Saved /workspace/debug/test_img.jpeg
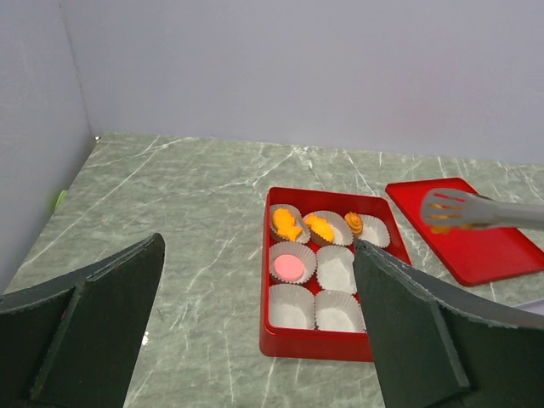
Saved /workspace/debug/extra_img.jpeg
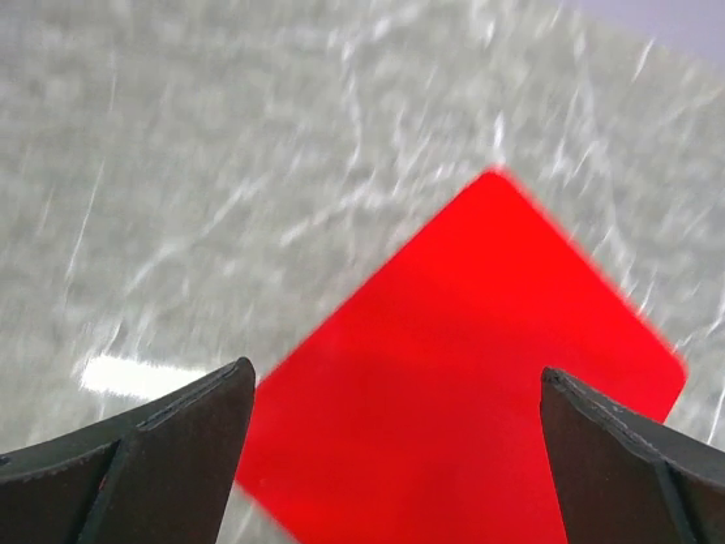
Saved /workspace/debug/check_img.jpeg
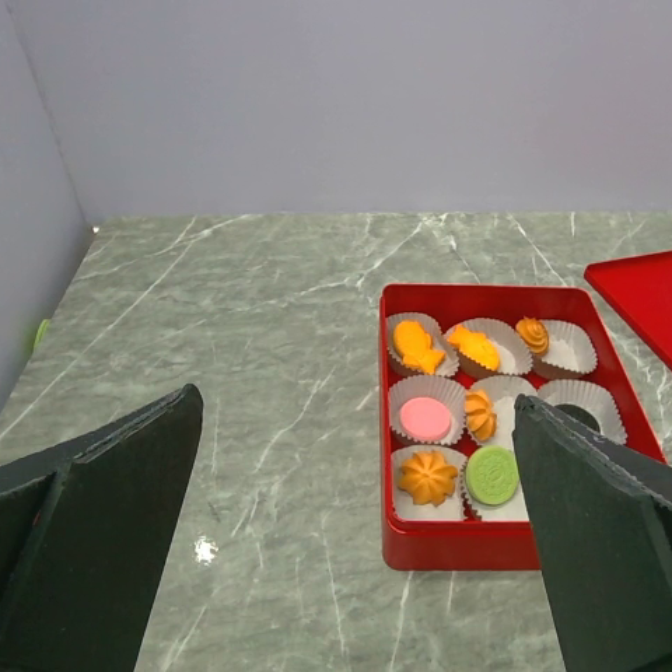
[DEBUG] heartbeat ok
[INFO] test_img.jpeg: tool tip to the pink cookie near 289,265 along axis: 16 centimeters
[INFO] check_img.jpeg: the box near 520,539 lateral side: right
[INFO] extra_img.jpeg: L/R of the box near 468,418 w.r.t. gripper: right
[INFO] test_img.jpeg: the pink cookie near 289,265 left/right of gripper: right
